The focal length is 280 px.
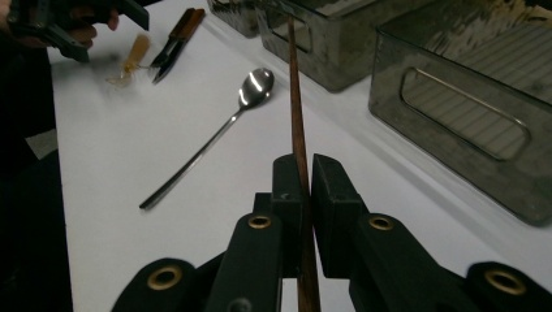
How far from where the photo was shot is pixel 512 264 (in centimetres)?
15.7

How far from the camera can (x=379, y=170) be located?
0.214 m

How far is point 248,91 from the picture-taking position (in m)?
0.292

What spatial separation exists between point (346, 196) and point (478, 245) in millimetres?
145

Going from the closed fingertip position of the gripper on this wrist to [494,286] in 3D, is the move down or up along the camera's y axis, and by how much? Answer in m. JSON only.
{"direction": "down", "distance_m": 0.017}

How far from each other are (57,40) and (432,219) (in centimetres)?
39.3

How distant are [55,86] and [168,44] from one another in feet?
0.558

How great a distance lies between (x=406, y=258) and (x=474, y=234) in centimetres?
15.2

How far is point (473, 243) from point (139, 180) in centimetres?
25.6

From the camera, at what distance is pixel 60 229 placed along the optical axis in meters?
0.302

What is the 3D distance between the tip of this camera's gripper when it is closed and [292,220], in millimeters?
42

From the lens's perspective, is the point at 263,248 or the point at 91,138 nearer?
the point at 263,248

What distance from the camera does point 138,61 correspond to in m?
0.400

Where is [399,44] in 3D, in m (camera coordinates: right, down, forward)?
(0.085, -0.076, 0.194)

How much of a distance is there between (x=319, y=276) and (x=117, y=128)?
267mm

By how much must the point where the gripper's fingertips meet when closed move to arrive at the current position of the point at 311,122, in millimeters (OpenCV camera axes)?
(25, -37, 150)

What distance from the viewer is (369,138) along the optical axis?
23.8 centimetres

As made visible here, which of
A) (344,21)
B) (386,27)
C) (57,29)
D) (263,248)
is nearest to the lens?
(263,248)

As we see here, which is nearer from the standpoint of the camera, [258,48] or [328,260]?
[328,260]

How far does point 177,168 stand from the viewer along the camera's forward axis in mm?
254

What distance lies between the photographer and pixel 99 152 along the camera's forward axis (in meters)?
0.288

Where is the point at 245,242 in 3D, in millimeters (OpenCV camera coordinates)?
(-6, 18, 60)

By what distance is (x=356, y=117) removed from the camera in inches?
10.11

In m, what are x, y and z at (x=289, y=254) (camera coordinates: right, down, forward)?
(0.004, 0.025, 0.073)

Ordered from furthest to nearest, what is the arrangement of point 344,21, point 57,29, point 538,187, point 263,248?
point 57,29, point 344,21, point 538,187, point 263,248

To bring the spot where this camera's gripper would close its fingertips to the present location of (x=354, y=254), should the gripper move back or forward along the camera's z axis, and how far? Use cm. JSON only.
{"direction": "back", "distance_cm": 4.1}

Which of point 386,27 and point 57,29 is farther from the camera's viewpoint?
point 57,29
